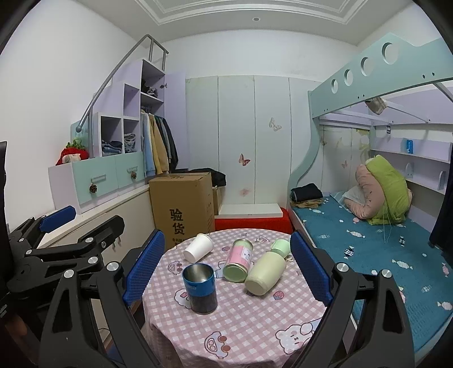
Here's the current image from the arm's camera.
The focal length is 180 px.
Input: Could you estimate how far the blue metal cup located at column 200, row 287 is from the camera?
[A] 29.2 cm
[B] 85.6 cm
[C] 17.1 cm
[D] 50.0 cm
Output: A
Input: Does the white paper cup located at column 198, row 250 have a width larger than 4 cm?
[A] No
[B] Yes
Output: B
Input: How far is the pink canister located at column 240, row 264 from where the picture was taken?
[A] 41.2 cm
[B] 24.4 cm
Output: A
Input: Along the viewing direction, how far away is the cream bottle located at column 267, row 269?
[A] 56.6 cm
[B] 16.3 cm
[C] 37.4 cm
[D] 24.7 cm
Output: C
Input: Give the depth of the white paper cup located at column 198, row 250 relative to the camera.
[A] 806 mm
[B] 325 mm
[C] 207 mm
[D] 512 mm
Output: D
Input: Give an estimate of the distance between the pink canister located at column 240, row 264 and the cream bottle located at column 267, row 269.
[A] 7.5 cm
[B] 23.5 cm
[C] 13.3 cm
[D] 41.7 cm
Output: A
